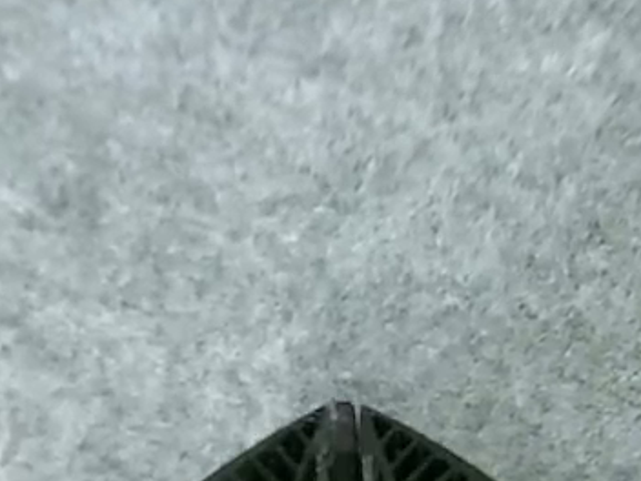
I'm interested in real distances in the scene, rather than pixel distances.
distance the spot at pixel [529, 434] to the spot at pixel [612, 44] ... 6 centimeters
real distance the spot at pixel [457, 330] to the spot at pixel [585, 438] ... 3 centimeters
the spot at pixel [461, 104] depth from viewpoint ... 12 centimeters
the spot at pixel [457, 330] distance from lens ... 13 centimeters
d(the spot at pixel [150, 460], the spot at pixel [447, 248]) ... 6 centimeters
